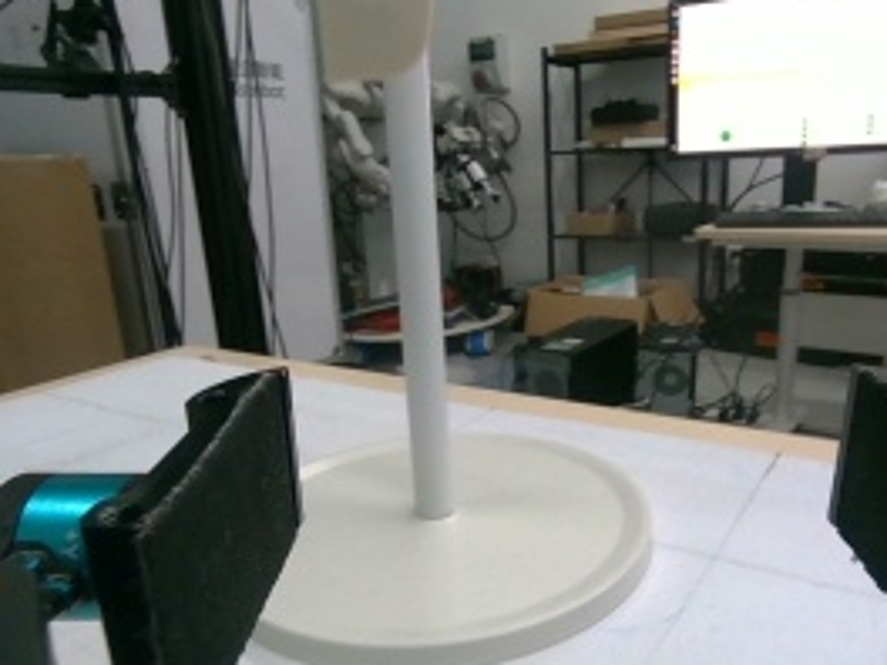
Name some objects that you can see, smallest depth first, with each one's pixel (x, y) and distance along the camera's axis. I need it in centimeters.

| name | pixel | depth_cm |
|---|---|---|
| black computer tower | [666, 354] | 186.5 |
| black computer tower | [593, 361] | 187.5 |
| brown cardboard box | [556, 303] | 284.1 |
| brown cardboard box | [640, 31] | 315.9 |
| brown cardboard box | [626, 18] | 321.1 |
| brown cardboard box | [609, 136] | 330.2 |
| brown cardboard box | [579, 223] | 338.6 |

